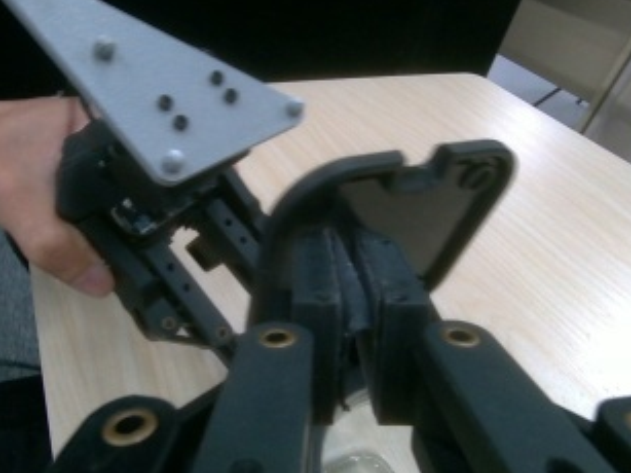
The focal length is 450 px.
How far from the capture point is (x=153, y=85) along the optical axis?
0.415 feet

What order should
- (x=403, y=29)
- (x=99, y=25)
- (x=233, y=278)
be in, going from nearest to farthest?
(x=99, y=25)
(x=233, y=278)
(x=403, y=29)

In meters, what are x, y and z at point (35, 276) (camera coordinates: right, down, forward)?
(-0.164, 0.024, 0.256)

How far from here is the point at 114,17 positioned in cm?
12.3

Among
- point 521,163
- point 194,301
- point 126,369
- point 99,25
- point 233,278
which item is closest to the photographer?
point 99,25

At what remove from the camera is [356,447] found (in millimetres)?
216

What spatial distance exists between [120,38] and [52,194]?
0.220ft

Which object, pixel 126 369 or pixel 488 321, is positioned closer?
pixel 126 369

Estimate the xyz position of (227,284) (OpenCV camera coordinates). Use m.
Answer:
(-0.055, 0.030, 0.277)

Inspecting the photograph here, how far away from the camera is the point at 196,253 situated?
0.223 metres

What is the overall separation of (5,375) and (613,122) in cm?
179.2

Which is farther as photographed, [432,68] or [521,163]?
[432,68]

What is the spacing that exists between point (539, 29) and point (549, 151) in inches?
54.16

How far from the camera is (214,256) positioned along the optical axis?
213 mm

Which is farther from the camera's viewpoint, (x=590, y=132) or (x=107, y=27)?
(x=590, y=132)

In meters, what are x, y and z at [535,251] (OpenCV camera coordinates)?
(0.172, 0.012, 0.355)

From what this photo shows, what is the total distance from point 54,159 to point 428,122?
0.408m

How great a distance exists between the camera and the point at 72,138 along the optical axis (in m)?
0.156

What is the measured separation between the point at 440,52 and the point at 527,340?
100.7cm

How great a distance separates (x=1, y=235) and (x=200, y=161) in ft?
3.937

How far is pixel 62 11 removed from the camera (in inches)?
4.60

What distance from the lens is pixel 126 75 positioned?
0.123 meters

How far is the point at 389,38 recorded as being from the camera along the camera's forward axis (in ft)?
3.357
